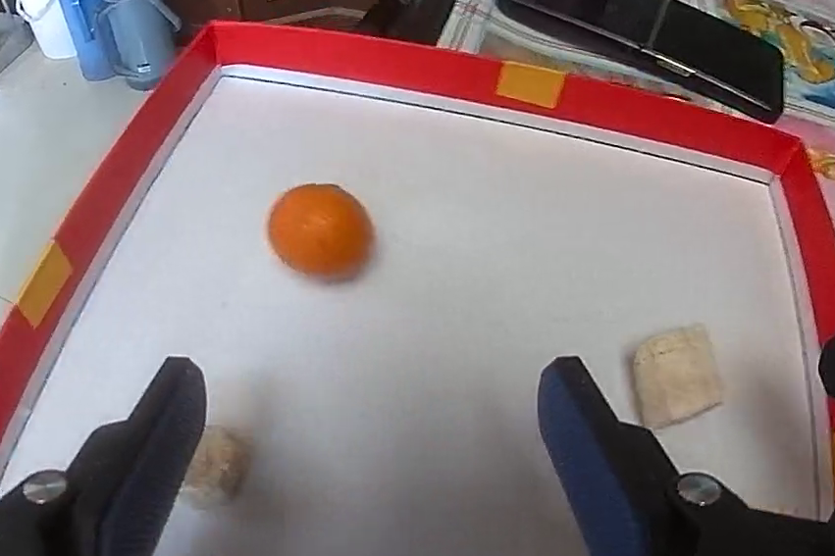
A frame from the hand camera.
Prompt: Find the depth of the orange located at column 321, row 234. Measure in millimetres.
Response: 167 millimetres

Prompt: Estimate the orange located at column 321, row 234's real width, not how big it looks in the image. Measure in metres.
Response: 0.030 metres

